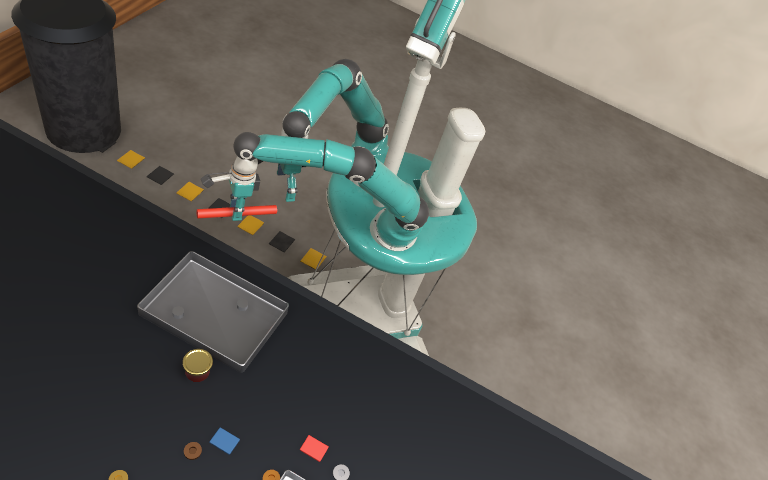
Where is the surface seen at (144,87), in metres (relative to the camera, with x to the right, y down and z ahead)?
(-1.362, -0.867, 3.608)

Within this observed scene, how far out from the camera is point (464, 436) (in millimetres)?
1735

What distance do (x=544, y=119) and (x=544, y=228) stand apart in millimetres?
1042

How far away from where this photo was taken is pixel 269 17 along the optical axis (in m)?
4.35

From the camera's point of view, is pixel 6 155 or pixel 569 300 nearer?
pixel 6 155

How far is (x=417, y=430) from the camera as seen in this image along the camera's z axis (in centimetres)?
171.5

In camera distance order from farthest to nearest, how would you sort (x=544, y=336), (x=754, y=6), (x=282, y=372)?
(x=754, y=6)
(x=544, y=336)
(x=282, y=372)

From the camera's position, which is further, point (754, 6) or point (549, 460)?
point (754, 6)

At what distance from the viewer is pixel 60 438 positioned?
1.50 meters

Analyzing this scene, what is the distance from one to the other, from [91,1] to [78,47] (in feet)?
0.83

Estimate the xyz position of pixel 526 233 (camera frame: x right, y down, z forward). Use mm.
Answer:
(797, -36, 3550)

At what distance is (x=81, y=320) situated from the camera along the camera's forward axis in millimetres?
1699

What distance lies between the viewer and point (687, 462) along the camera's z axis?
283.6 cm

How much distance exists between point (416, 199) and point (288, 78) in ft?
7.85

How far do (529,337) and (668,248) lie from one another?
4.090ft

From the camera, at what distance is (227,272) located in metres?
1.86

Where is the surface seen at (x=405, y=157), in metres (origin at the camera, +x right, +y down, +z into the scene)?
(0.080, -0.309, 2.373)

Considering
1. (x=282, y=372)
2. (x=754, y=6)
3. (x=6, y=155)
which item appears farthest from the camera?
(x=754, y=6)

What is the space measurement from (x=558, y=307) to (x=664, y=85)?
2.07 meters

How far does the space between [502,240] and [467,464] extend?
6.333 feet

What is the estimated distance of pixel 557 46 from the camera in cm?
452.0

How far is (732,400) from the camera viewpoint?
3.12 meters

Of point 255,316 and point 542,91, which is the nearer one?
point 255,316
